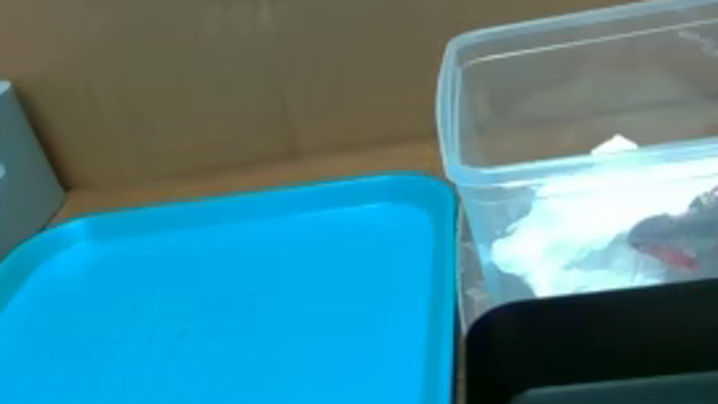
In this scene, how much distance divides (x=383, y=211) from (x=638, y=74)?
17.5cm

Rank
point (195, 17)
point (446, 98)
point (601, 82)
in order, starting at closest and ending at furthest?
point (446, 98) → point (601, 82) → point (195, 17)

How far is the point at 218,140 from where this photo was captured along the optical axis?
0.661 m

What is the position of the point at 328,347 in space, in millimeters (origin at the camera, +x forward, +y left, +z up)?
(430, 15, -73)

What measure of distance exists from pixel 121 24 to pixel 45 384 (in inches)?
11.19

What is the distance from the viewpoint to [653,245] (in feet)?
1.143

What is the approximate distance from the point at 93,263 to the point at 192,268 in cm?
8.2

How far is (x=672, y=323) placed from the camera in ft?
1.160

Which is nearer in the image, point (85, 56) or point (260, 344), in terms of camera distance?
point (260, 344)

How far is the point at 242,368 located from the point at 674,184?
0.225 m

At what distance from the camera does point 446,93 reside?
419mm

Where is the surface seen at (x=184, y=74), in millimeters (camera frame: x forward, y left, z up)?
(639, 131, 96)

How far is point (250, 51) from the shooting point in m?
0.623

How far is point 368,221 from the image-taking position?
0.537m

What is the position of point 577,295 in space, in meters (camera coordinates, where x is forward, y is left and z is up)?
(0.356, -0.091, -0.039)

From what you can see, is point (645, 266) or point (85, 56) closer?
point (645, 266)

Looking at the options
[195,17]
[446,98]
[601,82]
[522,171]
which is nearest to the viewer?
[522,171]

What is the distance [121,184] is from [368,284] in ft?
0.960

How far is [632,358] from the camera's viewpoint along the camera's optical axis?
36.2 centimetres

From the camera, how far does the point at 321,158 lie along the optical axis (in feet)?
2.132

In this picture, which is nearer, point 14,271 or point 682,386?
point 682,386

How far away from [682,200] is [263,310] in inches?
9.25

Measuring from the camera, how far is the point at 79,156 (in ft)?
2.240
